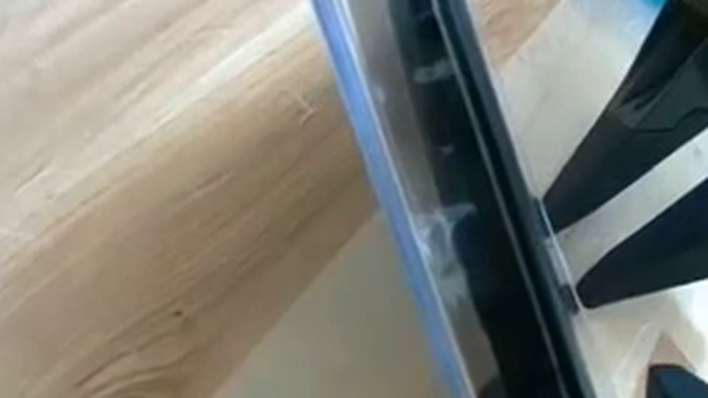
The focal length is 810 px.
**What depth does the camera see pixel (126, 341) at? Reply in plain English.**
Close to 14.9 cm.

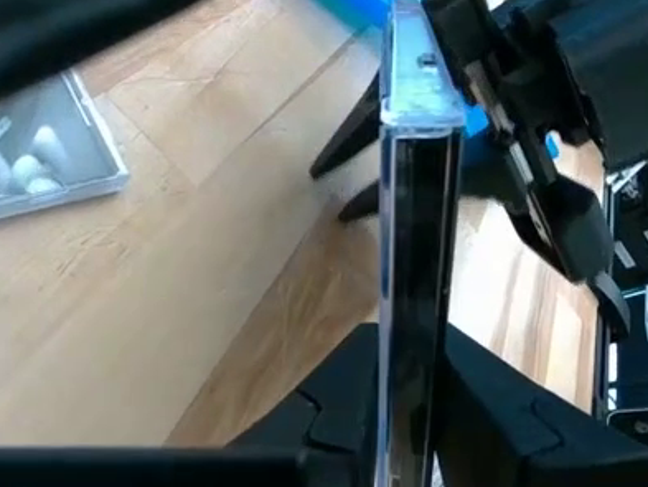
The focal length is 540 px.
**What depth does the camera see pixel (472, 52) at? Reply in plain English.**
Close to 20.8 cm.

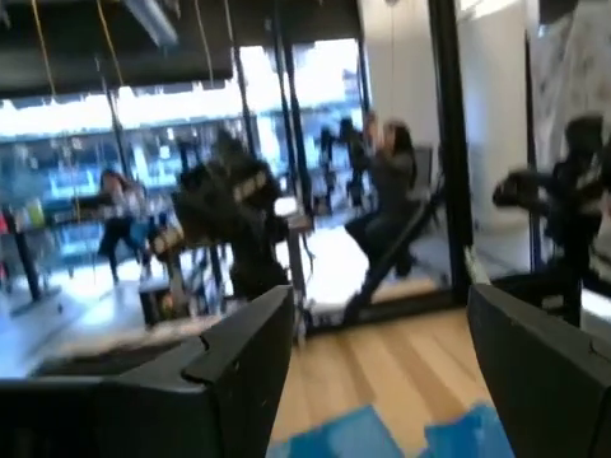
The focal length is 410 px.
**What depth does the camera see pixel (28, 69) at? Reply in plain English.**
Close to 387.8 cm.

